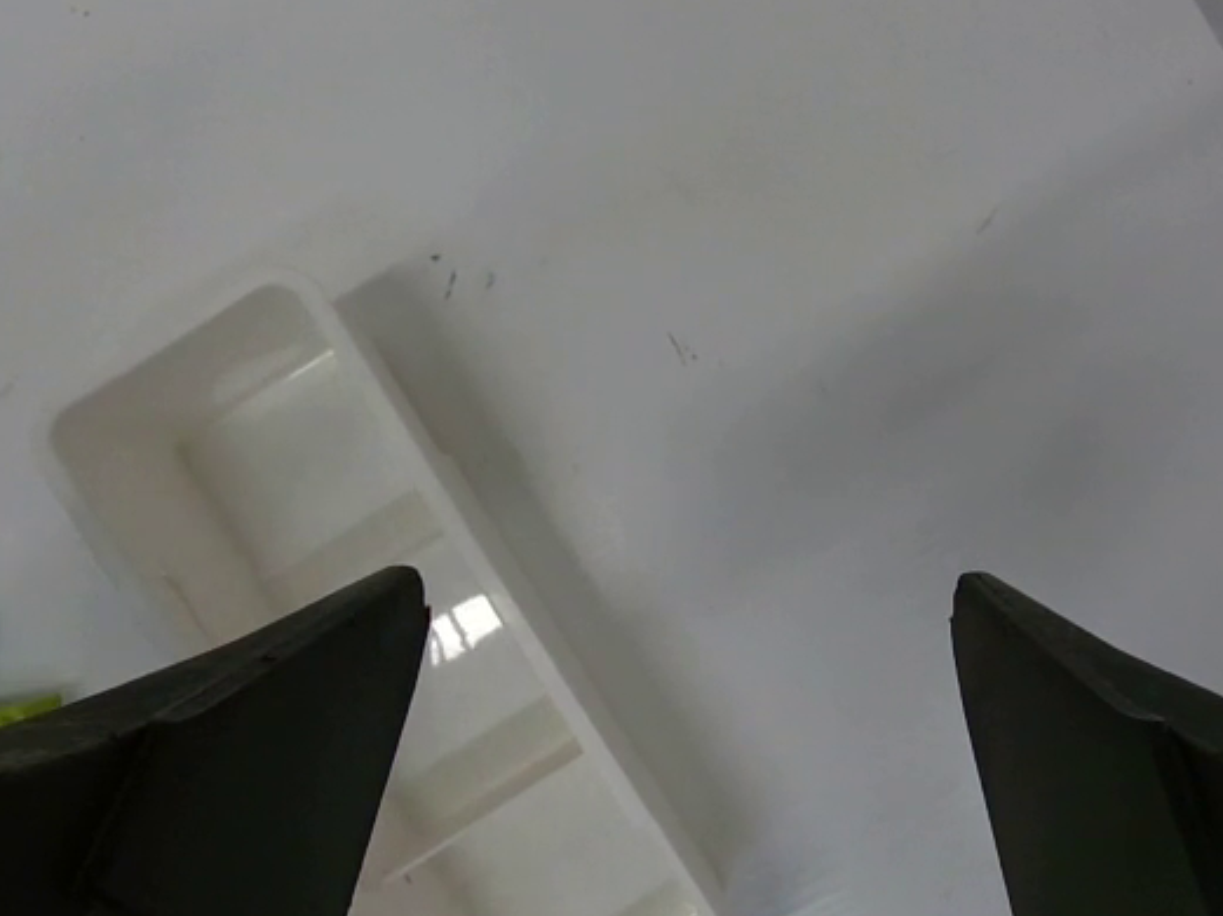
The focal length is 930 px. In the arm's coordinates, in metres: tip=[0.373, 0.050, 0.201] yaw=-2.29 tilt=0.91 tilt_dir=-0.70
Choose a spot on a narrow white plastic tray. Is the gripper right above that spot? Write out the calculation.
Narrow white plastic tray: pixel (254, 468)
Spot straight below the gripper: (717, 547)
Error right in the image ~ -0.165 m
Error up in the image ~ 0.027 m
Image right, in the arm's axes = (cos(yaw), sin(yaw)) = (cos(-2.29), sin(-2.29)) = (-0.659, -0.752)
Image up, in the arm's axes = (-sin(yaw), cos(yaw)) = (0.752, -0.659)
Move = error right * image right + error up * image up = -0.165 * (-0.659, -0.752) + 0.027 * (0.752, -0.659) = (0.129, 0.106) m
Target = tip + move = (0.373, 0.050) + (0.129, 0.106) = (0.502, 0.156) m
Length of the move = sqrt(0.129**2 + 0.106**2) = 0.167 m
Lined up (within 0.02 m)? 0.167 >= 0.02, so no
